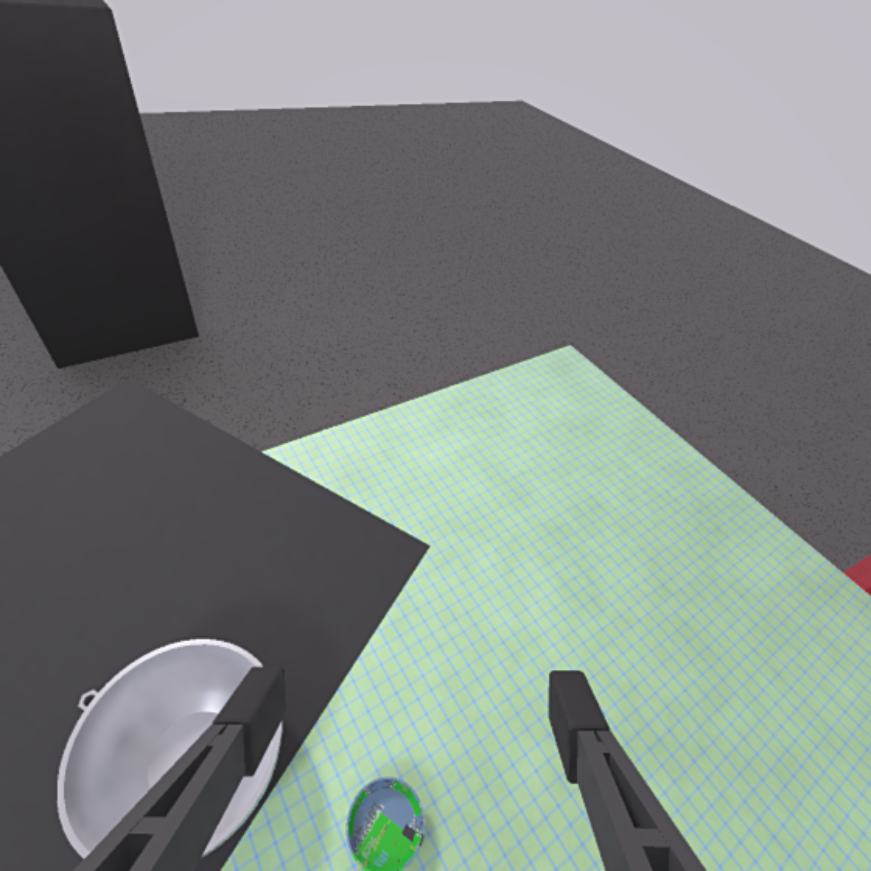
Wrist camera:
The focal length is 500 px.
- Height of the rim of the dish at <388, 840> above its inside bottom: 0.011m
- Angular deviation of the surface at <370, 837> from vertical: 90°
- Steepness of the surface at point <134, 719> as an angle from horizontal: 47°
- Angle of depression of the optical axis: 47°
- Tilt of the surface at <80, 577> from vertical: 90°
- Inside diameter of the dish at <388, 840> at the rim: 0.051m
